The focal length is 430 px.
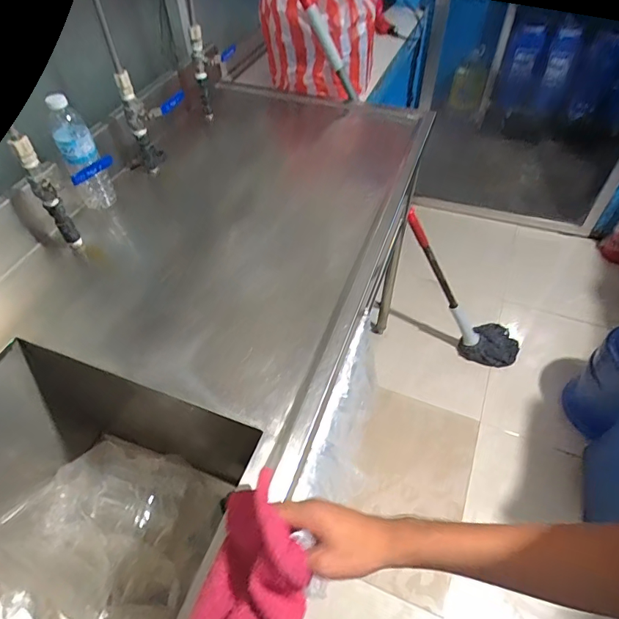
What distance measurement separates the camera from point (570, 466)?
1.421 meters

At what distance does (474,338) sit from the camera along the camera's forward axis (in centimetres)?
173.6

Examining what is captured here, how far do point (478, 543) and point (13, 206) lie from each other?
87.3 cm

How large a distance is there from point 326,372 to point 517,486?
3.700 feet

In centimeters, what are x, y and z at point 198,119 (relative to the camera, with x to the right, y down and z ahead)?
(-29.6, -50.8, 114.8)

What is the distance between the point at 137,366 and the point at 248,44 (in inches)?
47.04

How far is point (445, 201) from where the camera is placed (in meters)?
2.574

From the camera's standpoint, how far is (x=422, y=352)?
171.6cm

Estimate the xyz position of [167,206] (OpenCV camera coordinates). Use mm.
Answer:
(-365, -265, 1106)

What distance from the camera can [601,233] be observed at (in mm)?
2293

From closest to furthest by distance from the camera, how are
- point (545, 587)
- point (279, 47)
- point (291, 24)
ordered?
point (545, 587) < point (291, 24) < point (279, 47)

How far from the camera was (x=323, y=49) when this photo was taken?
1.131 meters

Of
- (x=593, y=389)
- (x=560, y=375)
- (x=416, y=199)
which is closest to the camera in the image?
(x=593, y=389)

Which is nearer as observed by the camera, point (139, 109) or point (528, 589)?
point (528, 589)

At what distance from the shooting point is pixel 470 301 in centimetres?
194.5

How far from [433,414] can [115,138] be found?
1.317m

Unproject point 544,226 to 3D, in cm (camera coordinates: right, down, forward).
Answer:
(135.2, -47.5, 247.5)

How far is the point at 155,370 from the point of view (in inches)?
24.85

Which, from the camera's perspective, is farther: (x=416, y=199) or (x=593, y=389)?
(x=416, y=199)

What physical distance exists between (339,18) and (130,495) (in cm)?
119.8

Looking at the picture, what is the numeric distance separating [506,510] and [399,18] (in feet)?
6.077

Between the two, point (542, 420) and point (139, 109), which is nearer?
point (139, 109)

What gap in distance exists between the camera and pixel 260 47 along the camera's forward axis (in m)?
1.347
